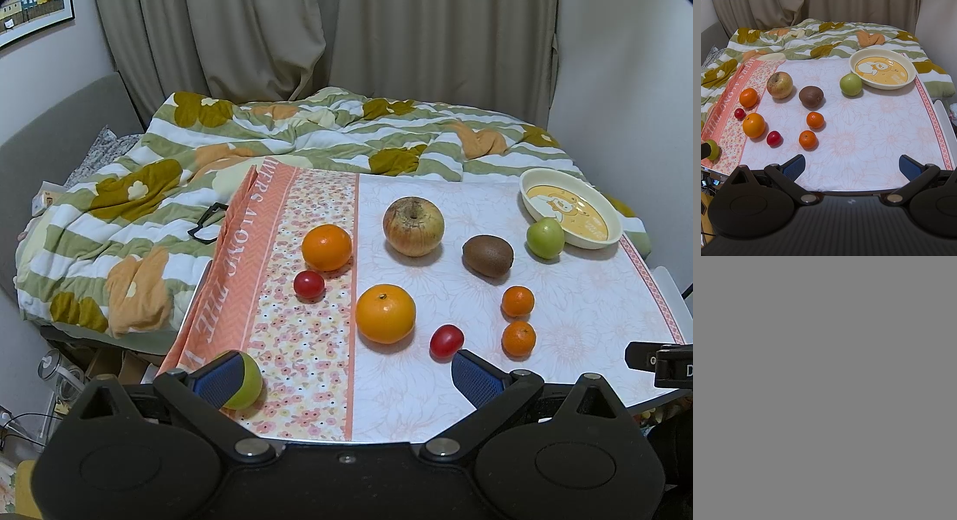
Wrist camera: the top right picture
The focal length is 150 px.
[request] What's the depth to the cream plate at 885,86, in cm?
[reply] Measured from the camera, the cream plate at 885,86 is 34.9 cm away.
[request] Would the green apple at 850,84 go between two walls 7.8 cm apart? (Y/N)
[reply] Y
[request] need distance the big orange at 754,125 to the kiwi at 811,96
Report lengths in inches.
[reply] From the big orange at 754,125 to the kiwi at 811,96 it is 5.8 in.
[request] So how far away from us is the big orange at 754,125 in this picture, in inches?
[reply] The range from the camera to the big orange at 754,125 is 10.6 in.
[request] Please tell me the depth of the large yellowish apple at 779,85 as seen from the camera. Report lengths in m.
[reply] In this image, the depth of the large yellowish apple at 779,85 is roughly 0.323 m.
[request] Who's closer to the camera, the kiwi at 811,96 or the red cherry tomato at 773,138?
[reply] Comparing how far the kiwi at 811,96 and the red cherry tomato at 773,138 are from the camera, the nearer is the red cherry tomato.
